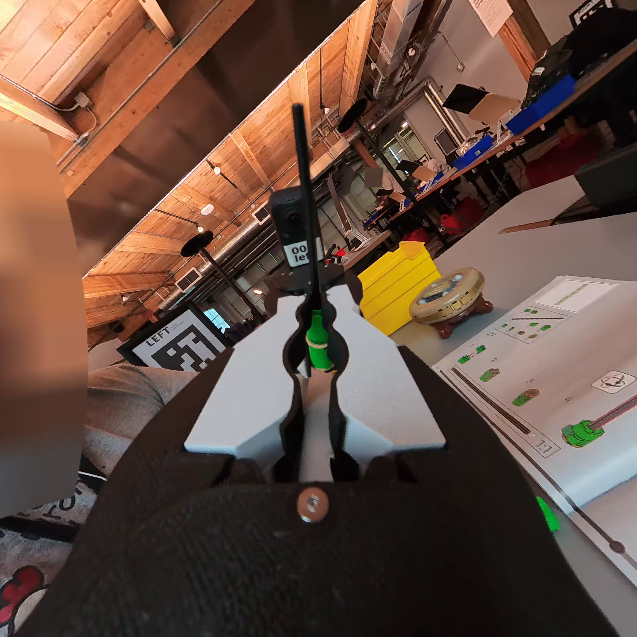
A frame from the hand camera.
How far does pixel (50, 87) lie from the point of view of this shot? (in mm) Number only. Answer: 2232
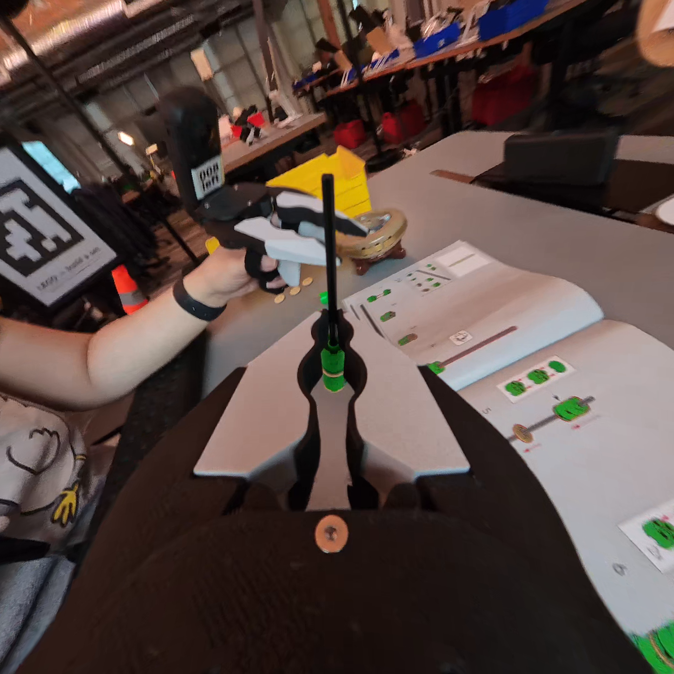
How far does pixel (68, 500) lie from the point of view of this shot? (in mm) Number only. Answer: 269
